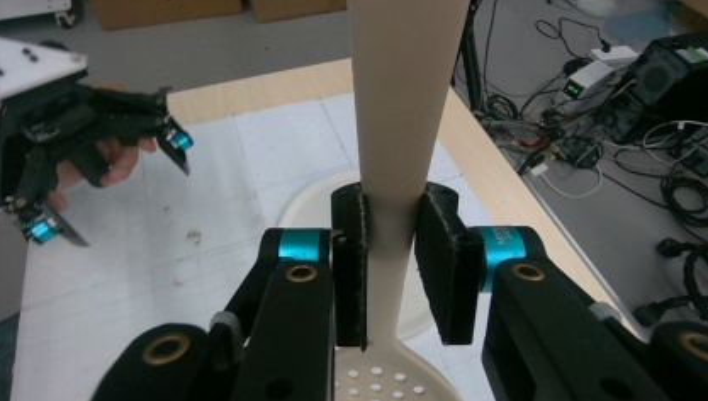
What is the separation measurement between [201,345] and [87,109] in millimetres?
324

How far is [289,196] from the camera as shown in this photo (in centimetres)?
44.8

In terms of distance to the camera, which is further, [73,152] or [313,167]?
[313,167]

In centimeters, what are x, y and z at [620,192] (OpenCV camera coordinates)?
(94.9, -2.7, 130.8)

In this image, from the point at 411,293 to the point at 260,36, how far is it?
157.4 centimetres

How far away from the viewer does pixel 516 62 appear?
1.689m

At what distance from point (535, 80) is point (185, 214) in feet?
5.400

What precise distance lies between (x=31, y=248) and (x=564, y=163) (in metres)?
1.502

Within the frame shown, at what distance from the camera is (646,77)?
1263 mm

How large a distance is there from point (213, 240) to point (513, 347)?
15.46 inches

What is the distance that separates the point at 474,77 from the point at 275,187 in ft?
3.834

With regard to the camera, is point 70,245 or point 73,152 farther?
point 70,245

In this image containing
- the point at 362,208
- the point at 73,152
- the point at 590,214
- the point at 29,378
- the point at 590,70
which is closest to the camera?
the point at 362,208

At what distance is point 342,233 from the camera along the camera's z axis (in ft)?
0.262

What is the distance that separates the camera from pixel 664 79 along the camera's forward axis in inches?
47.36

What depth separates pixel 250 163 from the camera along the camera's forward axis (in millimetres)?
473

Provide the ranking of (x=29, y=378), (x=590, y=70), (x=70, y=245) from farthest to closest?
(x=590, y=70)
(x=70, y=245)
(x=29, y=378)

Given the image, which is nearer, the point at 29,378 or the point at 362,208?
the point at 362,208

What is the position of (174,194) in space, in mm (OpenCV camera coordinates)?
(-217, -7, 442)

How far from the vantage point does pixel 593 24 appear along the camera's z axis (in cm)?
188.3

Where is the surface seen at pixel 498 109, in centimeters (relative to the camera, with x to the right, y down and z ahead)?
(56.5, -35.6, 144.5)

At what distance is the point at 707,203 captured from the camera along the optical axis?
128.4 centimetres

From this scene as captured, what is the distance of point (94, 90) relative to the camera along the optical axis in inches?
12.05
